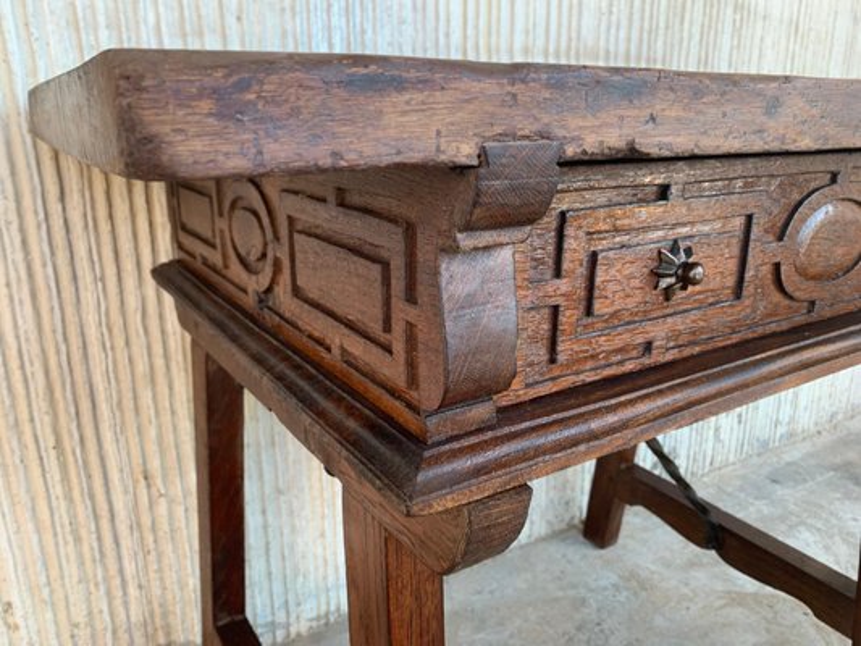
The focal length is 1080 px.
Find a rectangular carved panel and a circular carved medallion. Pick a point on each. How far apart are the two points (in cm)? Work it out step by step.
Rectangular carved panel: at (310, 270), depth ≈ 86.0 cm
Circular carved medallion: at (251, 231), depth ≈ 94.3 cm
Difference across the image ≈ 7.3 cm
Depth difference = 94.3 − 86.0 = 8.3 cm
Distance = √(difference across the image² + depth difference²) = √(7.3² + 8.3²) = 11.1 cm
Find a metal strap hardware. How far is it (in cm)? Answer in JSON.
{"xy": [688, 494], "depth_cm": 145.9}
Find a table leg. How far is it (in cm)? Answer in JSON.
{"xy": [222, 503], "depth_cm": 121.1}
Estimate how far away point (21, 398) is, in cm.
118.4
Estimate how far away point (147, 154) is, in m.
0.608
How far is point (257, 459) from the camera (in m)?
1.384
